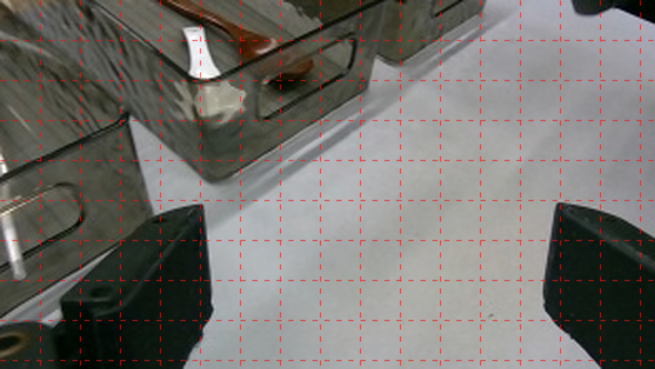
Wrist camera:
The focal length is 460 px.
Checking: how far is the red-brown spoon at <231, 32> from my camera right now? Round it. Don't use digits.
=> thirty-six centimetres
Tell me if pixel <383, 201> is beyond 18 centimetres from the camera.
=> yes
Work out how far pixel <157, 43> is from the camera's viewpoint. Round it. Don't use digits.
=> thirty-six centimetres
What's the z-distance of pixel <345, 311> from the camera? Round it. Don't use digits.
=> twenty-three centimetres
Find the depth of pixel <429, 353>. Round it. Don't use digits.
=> twenty-two centimetres
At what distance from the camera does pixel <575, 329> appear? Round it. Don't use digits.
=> nine centimetres
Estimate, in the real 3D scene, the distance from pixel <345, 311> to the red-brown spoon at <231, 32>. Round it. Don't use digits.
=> twenty-four centimetres
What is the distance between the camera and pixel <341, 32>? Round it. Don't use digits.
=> twenty-eight centimetres
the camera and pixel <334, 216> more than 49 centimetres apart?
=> no
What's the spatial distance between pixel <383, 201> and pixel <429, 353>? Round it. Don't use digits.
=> ten centimetres
